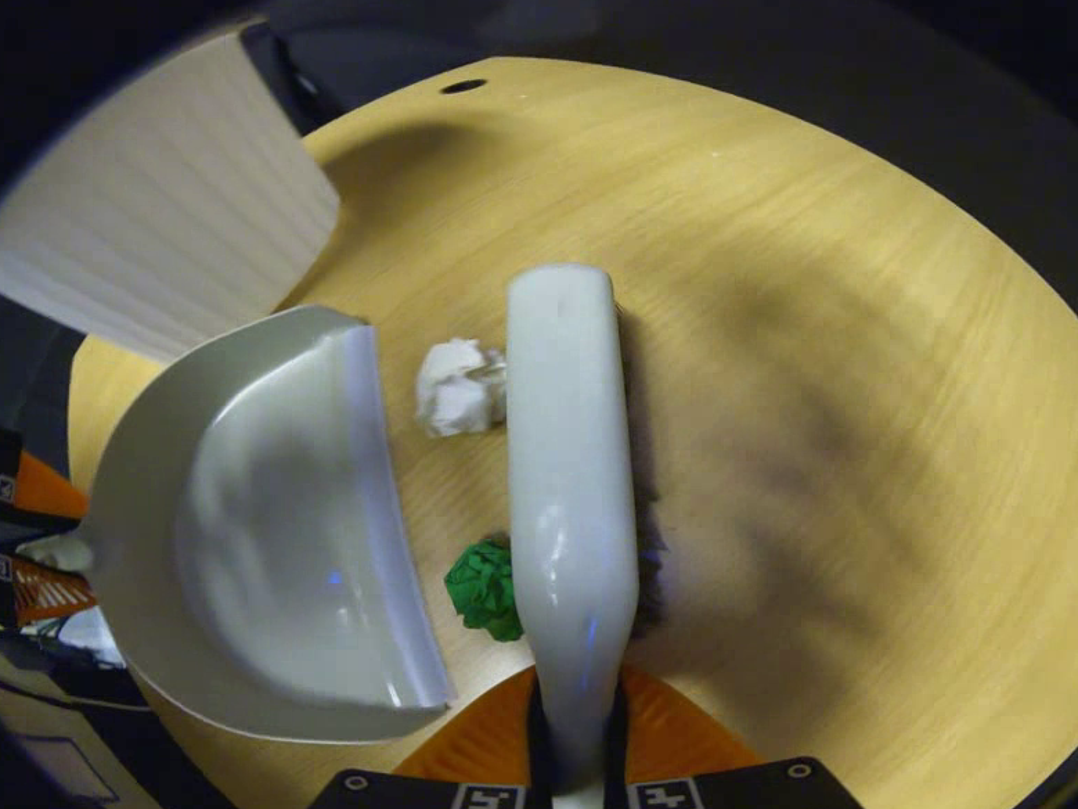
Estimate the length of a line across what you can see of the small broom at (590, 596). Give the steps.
Actual size ~ 3.0 cm
Opposite edges: (515, 600), (638, 594)
Size in the image = sqrt((638 - 515)**2 + (600 - 594)**2) = 123 px
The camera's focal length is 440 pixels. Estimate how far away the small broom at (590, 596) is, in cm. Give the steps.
Depth = focal length * actual size / size in the image = 440 * 3.0 / 123 = 10.7 cm
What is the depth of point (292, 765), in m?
0.170
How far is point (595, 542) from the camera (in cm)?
10.2
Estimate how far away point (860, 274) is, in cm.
15.4
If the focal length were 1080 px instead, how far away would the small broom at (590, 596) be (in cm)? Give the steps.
Depth = focal length * actual size / size in the image = 1080 * 3.0 / 123 = 26.3 cm
